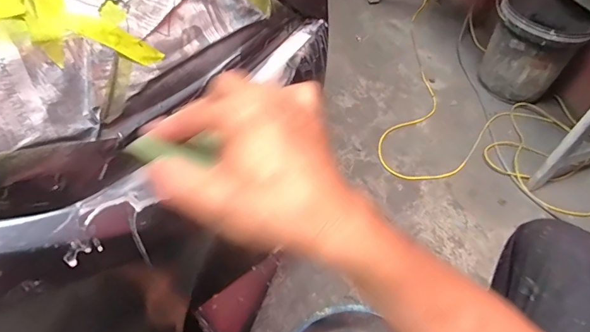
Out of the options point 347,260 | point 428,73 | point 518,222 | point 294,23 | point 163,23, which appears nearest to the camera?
point 347,260

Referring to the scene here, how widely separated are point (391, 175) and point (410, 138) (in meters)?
0.183

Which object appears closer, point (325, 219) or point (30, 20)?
point (325, 219)

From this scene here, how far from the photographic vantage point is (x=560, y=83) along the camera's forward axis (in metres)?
1.301

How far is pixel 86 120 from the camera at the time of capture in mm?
278

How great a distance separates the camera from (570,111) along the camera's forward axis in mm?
1344

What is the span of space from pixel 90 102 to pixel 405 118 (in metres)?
1.184

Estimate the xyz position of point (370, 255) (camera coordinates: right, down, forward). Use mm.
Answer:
(48, 56, 242)

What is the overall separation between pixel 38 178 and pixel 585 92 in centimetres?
156.5

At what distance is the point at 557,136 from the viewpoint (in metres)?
1.290

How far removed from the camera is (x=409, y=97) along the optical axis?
1.401 m

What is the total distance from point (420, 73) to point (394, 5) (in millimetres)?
521

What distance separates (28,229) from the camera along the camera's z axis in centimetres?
26.1

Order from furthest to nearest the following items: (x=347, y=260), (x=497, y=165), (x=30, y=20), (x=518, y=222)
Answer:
(x=497, y=165) > (x=518, y=222) > (x=30, y=20) > (x=347, y=260)

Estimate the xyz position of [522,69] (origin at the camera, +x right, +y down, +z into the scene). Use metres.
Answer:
(0.810, -0.341, 1.293)

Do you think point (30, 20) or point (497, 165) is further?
point (497, 165)

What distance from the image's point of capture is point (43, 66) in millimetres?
258

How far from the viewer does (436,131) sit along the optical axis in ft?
4.200

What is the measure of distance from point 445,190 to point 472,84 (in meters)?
0.582

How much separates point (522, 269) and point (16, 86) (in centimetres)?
55.4

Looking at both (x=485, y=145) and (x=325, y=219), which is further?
(x=485, y=145)

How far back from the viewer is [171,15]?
13.17 inches

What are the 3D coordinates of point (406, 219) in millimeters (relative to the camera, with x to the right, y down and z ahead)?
(316, 150, 1063)
